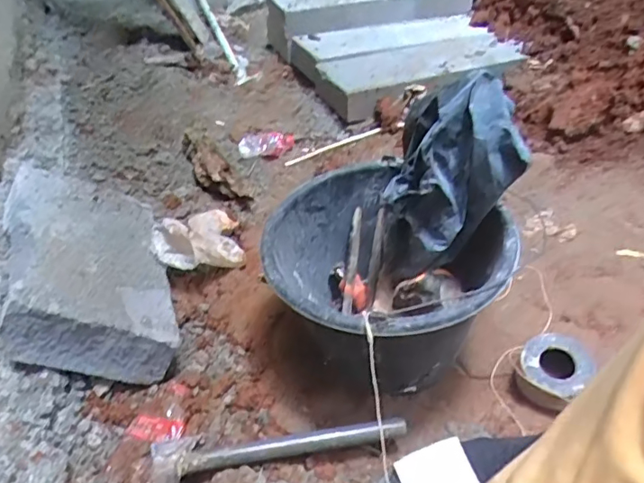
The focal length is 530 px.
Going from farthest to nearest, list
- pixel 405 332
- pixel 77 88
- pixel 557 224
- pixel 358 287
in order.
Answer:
pixel 77 88, pixel 557 224, pixel 358 287, pixel 405 332

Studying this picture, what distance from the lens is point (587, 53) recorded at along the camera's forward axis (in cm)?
119.4

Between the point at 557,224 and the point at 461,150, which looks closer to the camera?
the point at 461,150

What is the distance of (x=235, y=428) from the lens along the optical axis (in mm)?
606

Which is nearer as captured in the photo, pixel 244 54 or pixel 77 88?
pixel 77 88

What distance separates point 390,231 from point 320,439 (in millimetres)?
264

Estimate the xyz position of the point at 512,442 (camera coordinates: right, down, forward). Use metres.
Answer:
(0.195, 0.205, 0.539)

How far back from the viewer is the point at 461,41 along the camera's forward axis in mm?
1385

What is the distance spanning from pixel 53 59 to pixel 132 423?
3.667 ft

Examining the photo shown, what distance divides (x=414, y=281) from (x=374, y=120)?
64.9 cm

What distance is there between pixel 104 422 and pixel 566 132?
0.92 m

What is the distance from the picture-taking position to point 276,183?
3.606 ft

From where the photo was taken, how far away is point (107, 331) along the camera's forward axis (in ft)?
2.05

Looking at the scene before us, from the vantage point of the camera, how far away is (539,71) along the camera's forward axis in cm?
124.5

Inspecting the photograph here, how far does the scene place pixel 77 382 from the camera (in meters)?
0.65

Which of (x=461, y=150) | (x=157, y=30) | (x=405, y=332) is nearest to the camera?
(x=405, y=332)

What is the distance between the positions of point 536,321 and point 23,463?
2.087ft

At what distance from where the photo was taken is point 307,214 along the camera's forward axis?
69.0 cm

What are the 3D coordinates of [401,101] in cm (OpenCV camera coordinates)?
(18.2, -32.1, 121.2)

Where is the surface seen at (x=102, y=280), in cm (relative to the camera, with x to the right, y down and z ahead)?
(-28.2, 5.0, 67.8)

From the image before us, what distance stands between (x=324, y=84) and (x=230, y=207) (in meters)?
0.50

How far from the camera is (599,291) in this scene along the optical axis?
0.75 meters

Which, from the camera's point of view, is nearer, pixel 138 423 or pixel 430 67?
pixel 138 423
